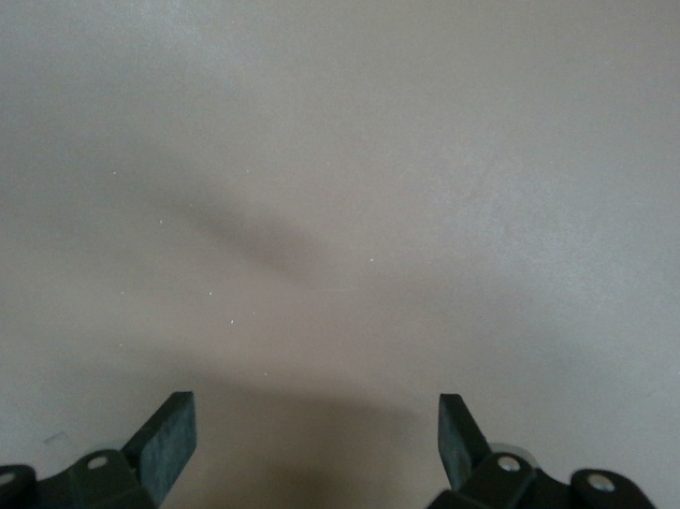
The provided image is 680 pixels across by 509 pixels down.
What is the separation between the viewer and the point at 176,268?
291mm

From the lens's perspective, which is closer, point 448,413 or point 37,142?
point 448,413

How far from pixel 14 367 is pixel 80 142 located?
177mm

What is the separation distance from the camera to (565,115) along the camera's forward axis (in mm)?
269

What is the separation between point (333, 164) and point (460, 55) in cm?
10.4

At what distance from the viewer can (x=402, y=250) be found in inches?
11.37

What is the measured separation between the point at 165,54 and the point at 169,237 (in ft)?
0.38

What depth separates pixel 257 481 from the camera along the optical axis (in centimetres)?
33.3

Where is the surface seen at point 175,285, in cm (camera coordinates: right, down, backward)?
(-11.6, 2.2, -29.3)

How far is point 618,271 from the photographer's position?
0.29m

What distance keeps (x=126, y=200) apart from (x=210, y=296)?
0.09 meters

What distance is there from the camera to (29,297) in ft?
0.97

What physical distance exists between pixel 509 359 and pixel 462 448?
0.699 feet

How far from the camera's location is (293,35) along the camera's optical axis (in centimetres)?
25.7

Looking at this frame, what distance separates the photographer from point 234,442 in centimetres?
32.4

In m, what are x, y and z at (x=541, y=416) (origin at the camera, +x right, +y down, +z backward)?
(0.158, 0.127, -0.321)

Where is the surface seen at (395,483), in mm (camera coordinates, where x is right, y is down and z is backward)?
(46, 187, -335)

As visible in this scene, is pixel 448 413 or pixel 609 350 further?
pixel 609 350

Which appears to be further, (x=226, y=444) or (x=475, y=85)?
(x=226, y=444)

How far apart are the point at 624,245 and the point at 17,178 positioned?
1.367 ft

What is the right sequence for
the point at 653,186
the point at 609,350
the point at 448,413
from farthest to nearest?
the point at 609,350 > the point at 653,186 > the point at 448,413

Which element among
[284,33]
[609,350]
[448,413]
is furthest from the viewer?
[609,350]

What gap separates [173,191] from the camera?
0.28 m
